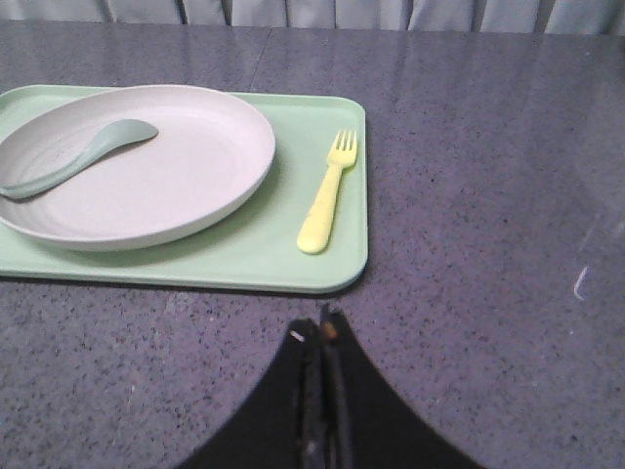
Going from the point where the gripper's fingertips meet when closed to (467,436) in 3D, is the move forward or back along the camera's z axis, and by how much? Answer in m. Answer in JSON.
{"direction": "forward", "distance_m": 0.126}

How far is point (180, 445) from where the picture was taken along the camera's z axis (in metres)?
0.239

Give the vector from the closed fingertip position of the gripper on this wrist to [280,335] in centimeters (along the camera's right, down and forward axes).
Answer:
(-2.0, 3.5, 17.1)

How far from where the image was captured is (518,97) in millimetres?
521

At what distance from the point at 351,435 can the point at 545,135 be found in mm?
466

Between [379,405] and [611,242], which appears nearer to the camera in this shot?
[379,405]

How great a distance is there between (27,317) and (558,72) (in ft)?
1.926

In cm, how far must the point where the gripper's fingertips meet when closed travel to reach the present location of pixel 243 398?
15.8

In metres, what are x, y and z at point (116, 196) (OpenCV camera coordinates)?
(-0.151, -0.021, 0.380)

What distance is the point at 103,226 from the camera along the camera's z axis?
0.354m

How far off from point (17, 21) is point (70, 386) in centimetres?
63.7

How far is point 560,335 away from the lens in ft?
0.947

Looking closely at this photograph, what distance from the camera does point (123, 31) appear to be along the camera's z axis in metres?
0.660

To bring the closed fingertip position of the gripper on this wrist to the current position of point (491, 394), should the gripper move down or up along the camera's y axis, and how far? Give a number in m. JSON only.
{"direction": "down", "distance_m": 0.060}

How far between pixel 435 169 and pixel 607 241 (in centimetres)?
14.0

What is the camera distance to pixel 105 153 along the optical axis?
0.422 metres

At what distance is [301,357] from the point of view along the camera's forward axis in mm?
92

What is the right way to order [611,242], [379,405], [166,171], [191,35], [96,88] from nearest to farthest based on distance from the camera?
1. [379,405]
2. [611,242]
3. [166,171]
4. [96,88]
5. [191,35]

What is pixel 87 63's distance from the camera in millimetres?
583

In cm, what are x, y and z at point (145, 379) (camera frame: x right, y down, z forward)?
(-9.0, 8.6, 26.5)

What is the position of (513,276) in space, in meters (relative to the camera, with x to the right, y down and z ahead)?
(0.136, 0.035, 0.324)

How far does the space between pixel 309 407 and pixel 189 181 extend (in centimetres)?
34.1

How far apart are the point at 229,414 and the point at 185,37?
0.543 metres

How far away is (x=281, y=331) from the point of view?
28.9 centimetres

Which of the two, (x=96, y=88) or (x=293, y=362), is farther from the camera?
(x=96, y=88)

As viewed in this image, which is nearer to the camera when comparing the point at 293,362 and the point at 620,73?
the point at 293,362

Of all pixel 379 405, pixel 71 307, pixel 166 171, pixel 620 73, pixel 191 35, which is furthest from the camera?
pixel 191 35
